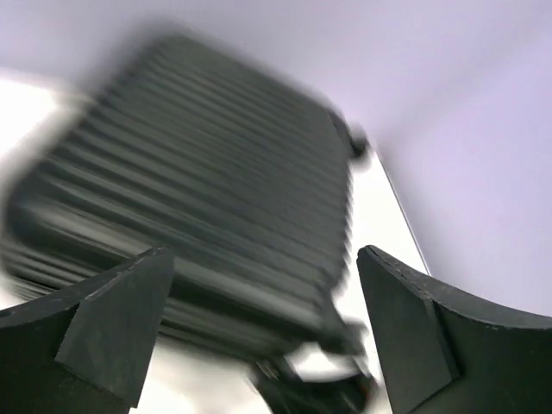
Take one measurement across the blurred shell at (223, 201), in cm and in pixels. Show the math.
True size ≈ 32.9 cm
Edges: (50, 148), (346, 239)
Size in the image = √((346 - 50)² + (239 - 148)²) = 310 px
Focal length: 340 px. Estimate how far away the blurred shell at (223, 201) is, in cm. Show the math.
Distance from the camera = focal length × true size / size in the image = 340 × 32.9 / 310 = 36.1 cm
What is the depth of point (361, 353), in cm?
35.6
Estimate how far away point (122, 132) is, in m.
0.342
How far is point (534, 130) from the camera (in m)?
0.705
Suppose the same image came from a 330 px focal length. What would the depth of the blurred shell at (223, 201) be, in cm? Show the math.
Distance from the camera = focal length × true size / size in the image = 330 × 32.9 / 310 = 35.0 cm
